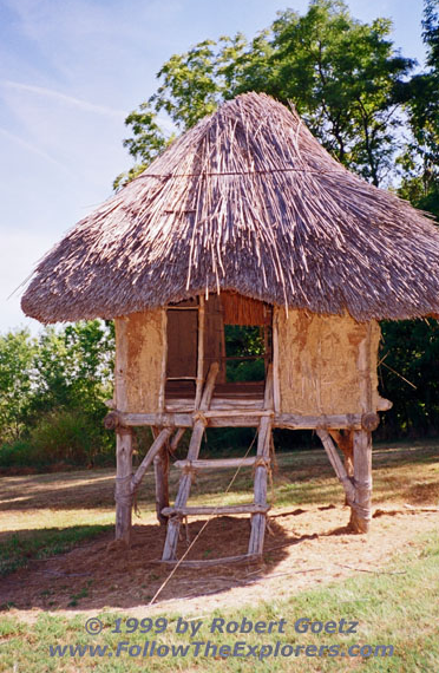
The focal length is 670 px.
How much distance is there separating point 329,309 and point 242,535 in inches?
128

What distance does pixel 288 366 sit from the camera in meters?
8.31

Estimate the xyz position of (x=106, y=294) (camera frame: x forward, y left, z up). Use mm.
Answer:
(7967, 1338, 497)

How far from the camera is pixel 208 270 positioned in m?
7.66

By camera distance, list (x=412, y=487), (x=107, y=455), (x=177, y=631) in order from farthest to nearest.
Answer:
(x=107, y=455) → (x=412, y=487) → (x=177, y=631)

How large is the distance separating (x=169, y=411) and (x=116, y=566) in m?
1.94

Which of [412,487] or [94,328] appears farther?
[94,328]

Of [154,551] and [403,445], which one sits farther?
[403,445]

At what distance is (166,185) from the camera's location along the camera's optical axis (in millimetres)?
8936

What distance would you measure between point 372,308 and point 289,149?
9.53 feet

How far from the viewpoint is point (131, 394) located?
341 inches

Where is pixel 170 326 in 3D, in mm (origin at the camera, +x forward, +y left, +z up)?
(10511, 768, 157)

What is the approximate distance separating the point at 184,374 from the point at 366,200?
3.91m

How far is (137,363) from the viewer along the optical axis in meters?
8.60

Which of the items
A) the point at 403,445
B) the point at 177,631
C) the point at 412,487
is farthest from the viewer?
the point at 403,445

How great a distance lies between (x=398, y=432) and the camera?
18.0 meters

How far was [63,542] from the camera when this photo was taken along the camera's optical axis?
9659 mm

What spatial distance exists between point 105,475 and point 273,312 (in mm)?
9737

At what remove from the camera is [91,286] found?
8.11 meters

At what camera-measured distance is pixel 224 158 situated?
9153mm

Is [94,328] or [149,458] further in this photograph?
[94,328]

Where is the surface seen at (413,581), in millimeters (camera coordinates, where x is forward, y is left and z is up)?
(6021, -1746, -2203)

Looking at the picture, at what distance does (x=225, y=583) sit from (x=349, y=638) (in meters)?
1.86
